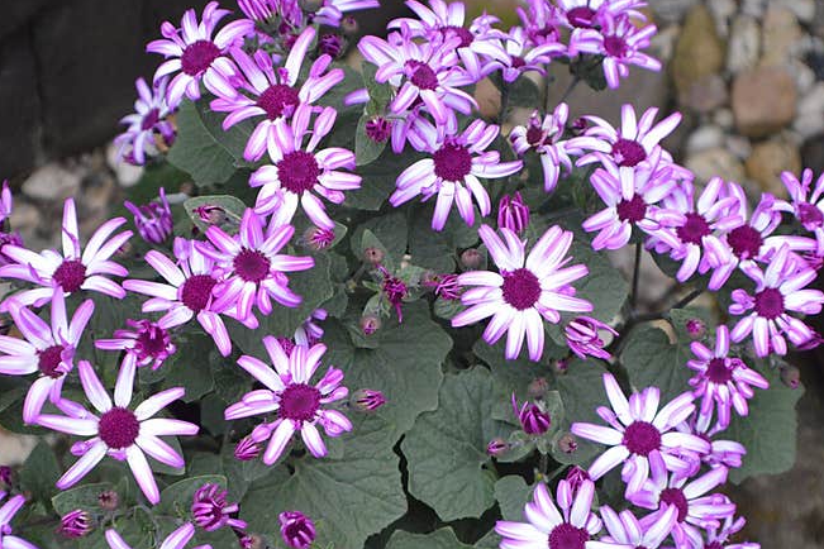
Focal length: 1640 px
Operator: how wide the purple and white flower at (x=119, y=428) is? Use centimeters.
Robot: roughly 4.8 cm
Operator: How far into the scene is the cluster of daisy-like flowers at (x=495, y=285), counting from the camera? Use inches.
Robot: roughly 20.0 in
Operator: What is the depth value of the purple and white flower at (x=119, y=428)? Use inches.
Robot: roughly 19.4 in
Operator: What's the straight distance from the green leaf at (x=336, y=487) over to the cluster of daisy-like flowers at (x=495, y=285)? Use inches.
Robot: roughly 3.6 in
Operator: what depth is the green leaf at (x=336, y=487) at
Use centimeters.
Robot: roughly 54.5 cm
